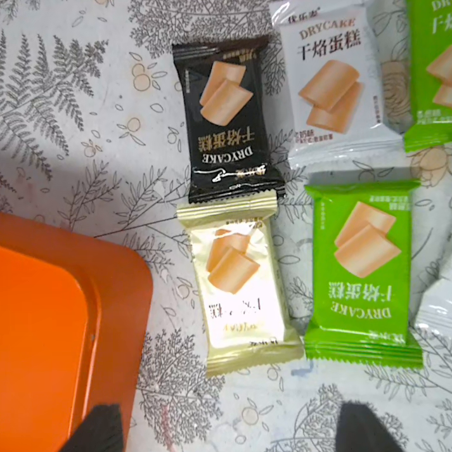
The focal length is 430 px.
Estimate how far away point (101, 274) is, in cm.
21.0
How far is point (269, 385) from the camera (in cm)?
22.8
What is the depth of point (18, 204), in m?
0.281
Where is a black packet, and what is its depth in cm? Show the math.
Location: (228, 148)
Endpoints: (220, 41), (236, 195)
Apparent span = √((236 − 220)² + (195 − 41)²) = 155 px
Actual span ≈ 7.9 cm
Distance = focal length × actual span ÷ apparent span = 430 × 7.9 ÷ 155 = 21.9 cm
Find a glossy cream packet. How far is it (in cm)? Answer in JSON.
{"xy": [249, 333], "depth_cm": 21.8}
